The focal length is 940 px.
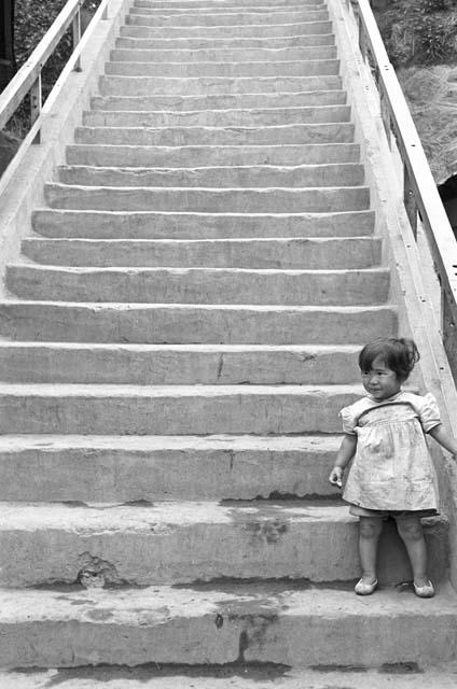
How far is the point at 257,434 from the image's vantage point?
4.08m

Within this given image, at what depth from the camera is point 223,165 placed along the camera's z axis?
646 centimetres

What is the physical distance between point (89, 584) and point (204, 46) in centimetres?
661

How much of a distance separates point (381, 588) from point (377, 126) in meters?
3.74

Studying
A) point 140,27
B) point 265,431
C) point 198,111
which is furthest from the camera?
point 140,27

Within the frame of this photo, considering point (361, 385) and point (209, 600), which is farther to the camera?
point (361, 385)

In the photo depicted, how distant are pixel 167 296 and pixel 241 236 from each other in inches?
31.6

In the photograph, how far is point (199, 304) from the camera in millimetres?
4910

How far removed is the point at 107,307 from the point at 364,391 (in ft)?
4.51

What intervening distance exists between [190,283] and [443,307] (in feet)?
5.26

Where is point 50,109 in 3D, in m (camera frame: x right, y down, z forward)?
(-1.23, -1.62, 6.50)

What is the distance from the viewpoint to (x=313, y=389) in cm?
418

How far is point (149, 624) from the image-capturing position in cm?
318

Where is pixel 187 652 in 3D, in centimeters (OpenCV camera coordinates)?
(-14, 104, 319)

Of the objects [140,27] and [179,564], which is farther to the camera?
[140,27]

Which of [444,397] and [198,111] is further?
[198,111]

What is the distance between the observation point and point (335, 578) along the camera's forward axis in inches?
137

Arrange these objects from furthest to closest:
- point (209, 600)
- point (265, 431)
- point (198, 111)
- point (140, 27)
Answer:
point (140, 27)
point (198, 111)
point (265, 431)
point (209, 600)

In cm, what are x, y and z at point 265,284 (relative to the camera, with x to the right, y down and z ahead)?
(19, -31, 494)

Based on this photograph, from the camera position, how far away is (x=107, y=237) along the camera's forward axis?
5559 mm

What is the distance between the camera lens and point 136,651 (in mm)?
3176

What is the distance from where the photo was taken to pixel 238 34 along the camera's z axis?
9.27m

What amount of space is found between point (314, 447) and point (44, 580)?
3.89 ft
